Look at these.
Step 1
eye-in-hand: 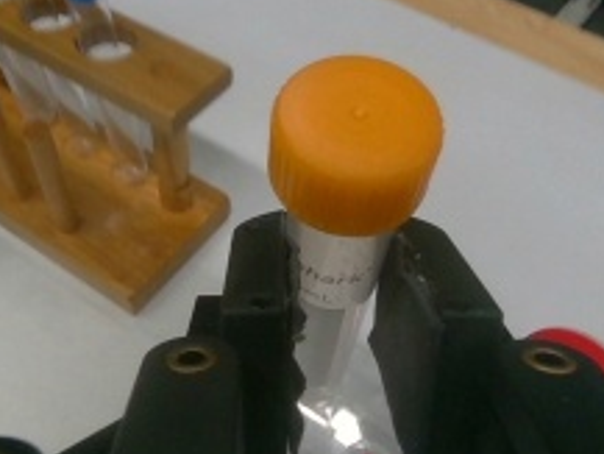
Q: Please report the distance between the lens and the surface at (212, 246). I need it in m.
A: 0.274 m
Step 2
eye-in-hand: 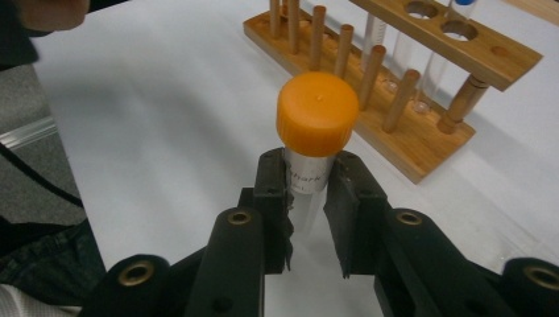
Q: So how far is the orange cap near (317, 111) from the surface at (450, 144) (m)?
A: 0.204 m
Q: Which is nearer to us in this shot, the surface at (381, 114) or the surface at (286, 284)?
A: The surface at (286, 284)
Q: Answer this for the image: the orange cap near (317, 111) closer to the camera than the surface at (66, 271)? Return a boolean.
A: True
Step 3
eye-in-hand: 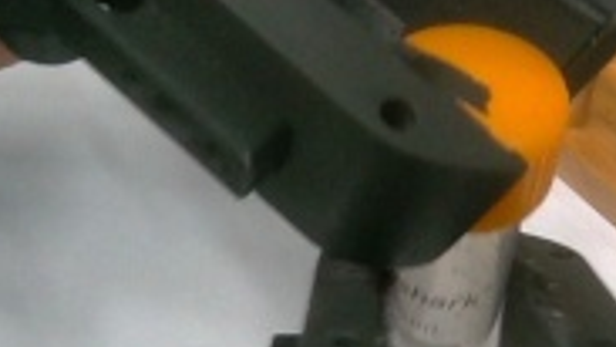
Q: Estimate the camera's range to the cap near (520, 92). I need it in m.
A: 0.064 m
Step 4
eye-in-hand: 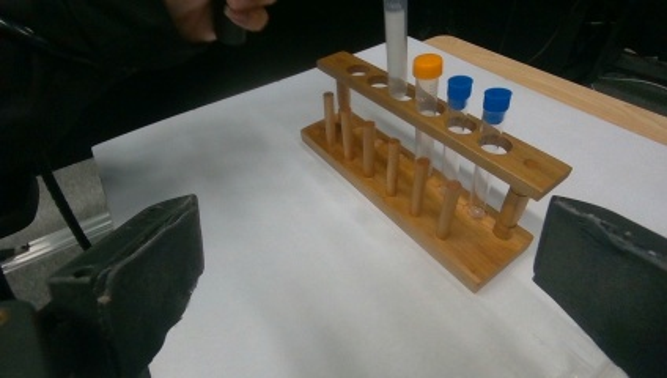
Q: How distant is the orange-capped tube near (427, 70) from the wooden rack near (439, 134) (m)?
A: 0.047 m
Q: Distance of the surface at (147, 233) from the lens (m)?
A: 0.067 m
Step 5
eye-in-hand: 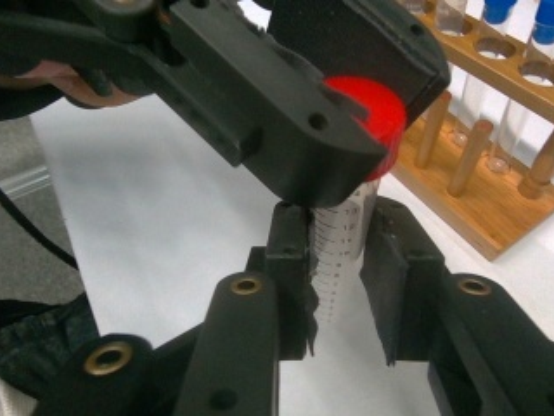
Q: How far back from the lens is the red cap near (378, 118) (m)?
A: 0.072 m
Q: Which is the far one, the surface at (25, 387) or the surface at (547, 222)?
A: The surface at (25, 387)
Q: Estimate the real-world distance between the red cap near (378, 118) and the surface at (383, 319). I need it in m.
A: 0.045 m
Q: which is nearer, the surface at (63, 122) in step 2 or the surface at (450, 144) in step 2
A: The surface at (450, 144) in step 2
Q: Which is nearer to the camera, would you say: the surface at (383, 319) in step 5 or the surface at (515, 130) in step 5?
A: The surface at (383, 319) in step 5
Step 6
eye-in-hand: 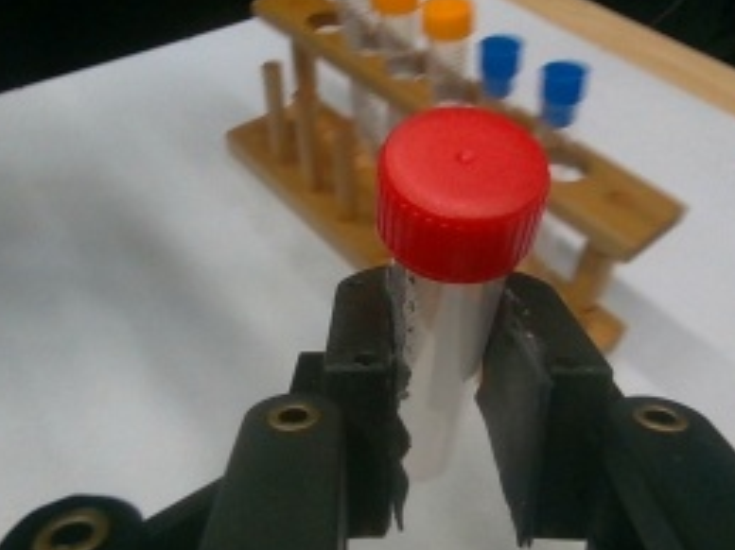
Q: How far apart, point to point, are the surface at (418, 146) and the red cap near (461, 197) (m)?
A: 0.008 m
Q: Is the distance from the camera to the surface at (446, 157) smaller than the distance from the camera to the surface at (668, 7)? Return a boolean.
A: True
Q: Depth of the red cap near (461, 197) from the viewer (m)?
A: 0.060 m
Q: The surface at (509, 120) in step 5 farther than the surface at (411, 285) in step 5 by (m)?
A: 0.138 m
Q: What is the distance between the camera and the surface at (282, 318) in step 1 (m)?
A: 0.074 m
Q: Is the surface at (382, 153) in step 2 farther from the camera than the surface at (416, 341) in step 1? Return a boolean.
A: True
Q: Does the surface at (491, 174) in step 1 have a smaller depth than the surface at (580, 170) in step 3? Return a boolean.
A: False
